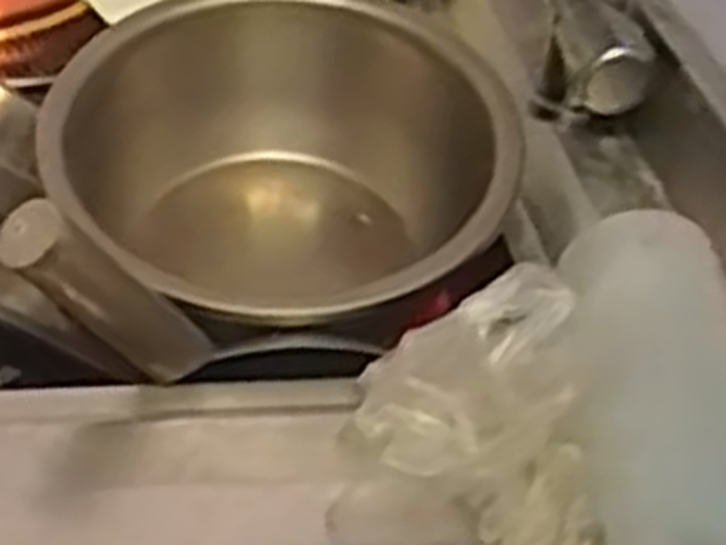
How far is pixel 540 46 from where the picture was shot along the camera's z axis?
0.877 m

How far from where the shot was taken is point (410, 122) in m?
0.817

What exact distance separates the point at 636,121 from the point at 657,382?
0.291 m

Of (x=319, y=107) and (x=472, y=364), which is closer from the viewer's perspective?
(x=472, y=364)

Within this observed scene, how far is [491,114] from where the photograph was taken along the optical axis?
768 millimetres

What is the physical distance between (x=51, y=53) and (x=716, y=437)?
55.6 cm

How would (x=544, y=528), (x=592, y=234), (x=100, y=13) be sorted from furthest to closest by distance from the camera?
(x=100, y=13) → (x=592, y=234) → (x=544, y=528)

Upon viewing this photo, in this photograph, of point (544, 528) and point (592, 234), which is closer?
point (544, 528)

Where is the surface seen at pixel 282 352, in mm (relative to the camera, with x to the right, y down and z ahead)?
(-37, 37, 636)

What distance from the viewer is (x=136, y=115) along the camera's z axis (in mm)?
784

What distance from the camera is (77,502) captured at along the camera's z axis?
0.530 meters

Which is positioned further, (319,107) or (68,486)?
(319,107)

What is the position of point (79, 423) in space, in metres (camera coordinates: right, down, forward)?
(-0.122, 0.065, 0.577)

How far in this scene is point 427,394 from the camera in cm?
54.7

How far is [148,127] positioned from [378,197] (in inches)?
5.79

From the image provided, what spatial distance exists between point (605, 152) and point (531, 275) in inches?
10.21

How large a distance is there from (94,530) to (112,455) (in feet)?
0.147

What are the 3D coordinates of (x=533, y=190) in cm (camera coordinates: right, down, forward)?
(9.3, -4.5, 77.9)

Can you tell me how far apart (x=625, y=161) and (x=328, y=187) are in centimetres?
18.4

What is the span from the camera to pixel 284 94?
792 mm

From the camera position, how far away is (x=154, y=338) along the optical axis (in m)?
0.588

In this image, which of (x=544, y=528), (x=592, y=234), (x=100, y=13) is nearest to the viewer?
(x=544, y=528)

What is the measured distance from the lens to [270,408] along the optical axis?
604mm
